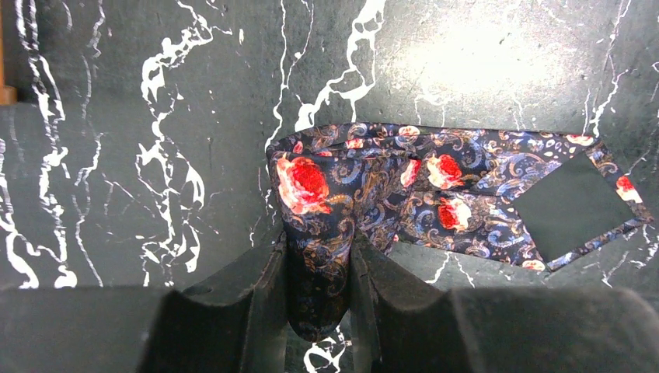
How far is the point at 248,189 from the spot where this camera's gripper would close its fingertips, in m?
0.088

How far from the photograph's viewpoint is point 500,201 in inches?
7.39

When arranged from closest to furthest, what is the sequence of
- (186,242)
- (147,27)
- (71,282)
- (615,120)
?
(615,120)
(147,27)
(186,242)
(71,282)

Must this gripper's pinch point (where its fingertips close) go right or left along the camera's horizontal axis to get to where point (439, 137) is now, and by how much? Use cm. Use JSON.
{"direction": "right", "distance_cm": 6.6}

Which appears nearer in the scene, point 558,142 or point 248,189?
point 558,142

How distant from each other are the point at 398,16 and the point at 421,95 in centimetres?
4.5

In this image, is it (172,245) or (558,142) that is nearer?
(558,142)

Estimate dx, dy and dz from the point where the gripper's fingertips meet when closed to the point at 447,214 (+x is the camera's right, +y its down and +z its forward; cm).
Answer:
(7.4, -0.4, 4.3)

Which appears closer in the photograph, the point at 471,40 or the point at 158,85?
the point at 471,40

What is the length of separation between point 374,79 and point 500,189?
0.094 metres

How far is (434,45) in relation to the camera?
0.596ft

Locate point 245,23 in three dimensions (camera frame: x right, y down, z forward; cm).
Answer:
(-4.6, -9.9, 19.9)

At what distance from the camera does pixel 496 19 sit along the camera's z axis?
173 mm

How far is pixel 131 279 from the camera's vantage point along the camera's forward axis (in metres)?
0.258

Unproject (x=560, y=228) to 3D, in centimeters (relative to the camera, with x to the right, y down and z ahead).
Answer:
(13.5, 2.2, 18.8)

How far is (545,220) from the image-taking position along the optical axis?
0.189 m

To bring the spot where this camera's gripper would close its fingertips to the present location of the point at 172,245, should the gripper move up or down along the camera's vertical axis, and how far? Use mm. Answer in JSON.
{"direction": "down", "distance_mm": 23}

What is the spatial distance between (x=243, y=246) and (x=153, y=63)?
134 mm

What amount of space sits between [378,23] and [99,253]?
0.260 metres

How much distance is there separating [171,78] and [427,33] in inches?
6.24

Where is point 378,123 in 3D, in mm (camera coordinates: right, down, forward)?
(31, -37, 188)

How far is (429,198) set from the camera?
19.3cm

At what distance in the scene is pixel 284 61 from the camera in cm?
19.9

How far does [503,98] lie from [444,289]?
0.118m

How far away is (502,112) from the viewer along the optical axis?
0.182m

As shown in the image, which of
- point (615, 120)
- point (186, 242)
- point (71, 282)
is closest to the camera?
point (615, 120)

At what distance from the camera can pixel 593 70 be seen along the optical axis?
17.0 cm
